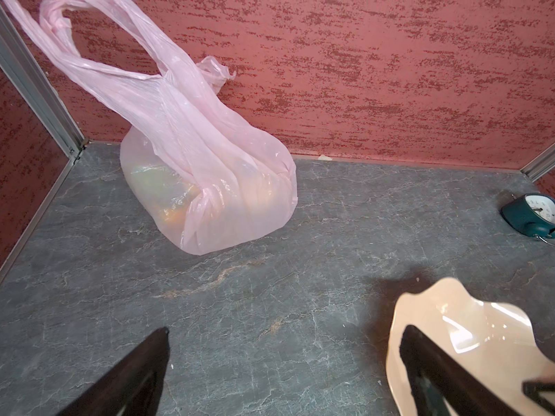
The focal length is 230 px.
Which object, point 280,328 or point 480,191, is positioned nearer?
point 280,328

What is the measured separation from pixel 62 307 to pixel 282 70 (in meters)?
0.491

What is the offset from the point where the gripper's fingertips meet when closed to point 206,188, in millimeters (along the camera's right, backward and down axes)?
(-101, -238, -76)

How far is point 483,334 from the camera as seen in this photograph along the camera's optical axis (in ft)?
1.169

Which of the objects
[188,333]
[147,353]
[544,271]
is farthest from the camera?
[544,271]

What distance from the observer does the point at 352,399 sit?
314 mm

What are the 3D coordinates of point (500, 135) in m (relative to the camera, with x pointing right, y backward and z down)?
(0.558, -0.565, -0.170)

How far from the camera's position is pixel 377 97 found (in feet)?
1.567

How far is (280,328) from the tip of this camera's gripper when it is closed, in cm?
28.4

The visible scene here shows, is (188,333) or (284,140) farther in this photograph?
(284,140)

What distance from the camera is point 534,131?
563 millimetres

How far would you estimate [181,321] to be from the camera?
1.132ft

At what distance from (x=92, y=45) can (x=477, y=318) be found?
0.745m

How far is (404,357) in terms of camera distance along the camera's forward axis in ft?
0.300

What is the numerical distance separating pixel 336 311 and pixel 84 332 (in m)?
0.360

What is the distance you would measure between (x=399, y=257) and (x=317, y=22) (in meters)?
0.411

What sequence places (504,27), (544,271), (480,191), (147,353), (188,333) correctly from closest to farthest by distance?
(147,353) < (188,333) < (504,27) < (544,271) < (480,191)

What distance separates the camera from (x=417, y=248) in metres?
0.457

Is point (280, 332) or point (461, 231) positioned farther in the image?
point (461, 231)

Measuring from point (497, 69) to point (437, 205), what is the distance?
0.881 ft

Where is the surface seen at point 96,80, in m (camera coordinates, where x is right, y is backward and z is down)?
(-0.153, -0.204, -0.101)

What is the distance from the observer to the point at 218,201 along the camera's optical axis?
13.55 inches

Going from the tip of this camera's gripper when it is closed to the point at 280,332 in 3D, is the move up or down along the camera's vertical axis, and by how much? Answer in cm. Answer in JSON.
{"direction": "down", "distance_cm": 12.3}

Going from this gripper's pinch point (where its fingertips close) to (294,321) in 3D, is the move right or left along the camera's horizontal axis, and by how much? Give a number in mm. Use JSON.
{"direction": "right", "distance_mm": 25}

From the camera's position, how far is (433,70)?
436 millimetres

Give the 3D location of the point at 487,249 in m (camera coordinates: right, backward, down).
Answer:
(0.440, -0.475, 0.081)

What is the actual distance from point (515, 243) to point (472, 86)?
1.081ft
